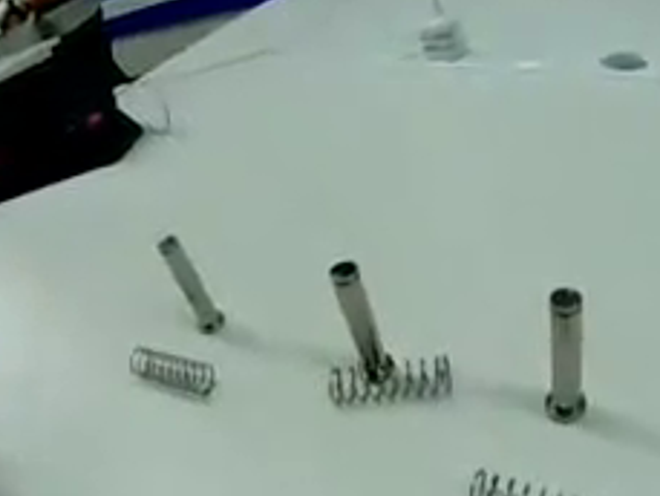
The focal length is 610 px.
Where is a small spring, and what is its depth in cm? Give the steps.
Pixel: (419, 379)
Opposite edges: (329, 388), (449, 376)
Span in the image = sqrt((449 - 329)^2 + (388 - 376)^2) = 121 px
True span: about 5.3 cm
Distance from the camera = focal length * true span / span in the image = 610 * 5.3 / 121 = 26.7 cm
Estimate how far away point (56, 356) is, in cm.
36.9
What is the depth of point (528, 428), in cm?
21.8
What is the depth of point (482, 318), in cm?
26.9
